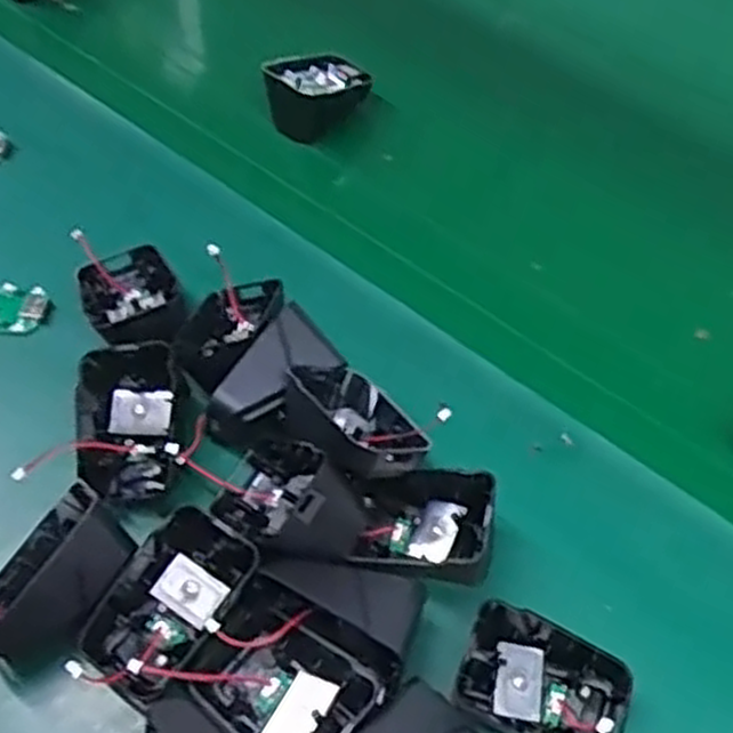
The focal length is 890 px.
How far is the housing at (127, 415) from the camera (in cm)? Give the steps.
Edge pixels: (125, 344), (131, 503)
Real size ≈ 7.2 cm
Size in pixels = √((131 − 125)² + (503 − 344)²) = 159 px
Depth = focal length × real size ÷ size in pixels = 890 × 7.2 ÷ 159 = 40.3 cm
